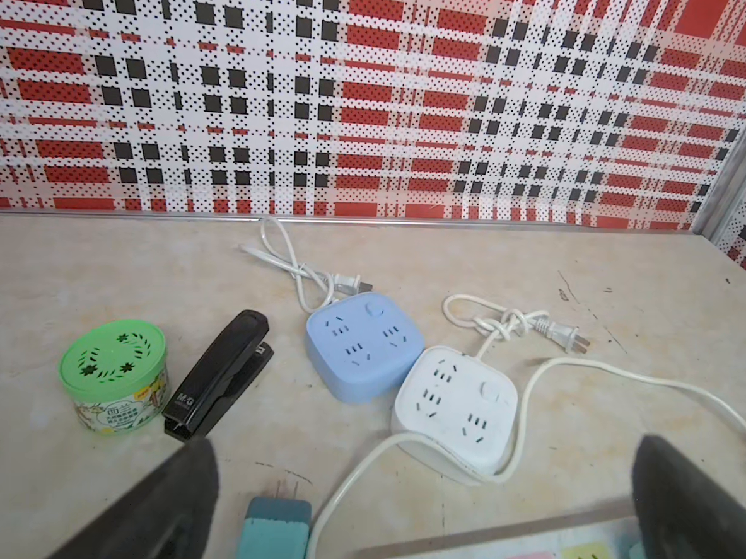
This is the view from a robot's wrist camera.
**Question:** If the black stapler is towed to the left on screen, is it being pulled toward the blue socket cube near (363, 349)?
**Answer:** no

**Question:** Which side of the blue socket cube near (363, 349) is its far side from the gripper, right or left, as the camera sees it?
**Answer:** left

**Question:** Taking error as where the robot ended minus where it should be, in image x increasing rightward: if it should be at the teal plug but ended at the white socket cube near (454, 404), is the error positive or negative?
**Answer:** positive

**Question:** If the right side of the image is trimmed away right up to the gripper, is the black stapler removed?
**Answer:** no

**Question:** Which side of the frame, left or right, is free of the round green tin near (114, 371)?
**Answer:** right

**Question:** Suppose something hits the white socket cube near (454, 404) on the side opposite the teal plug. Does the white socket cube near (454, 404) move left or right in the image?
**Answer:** left

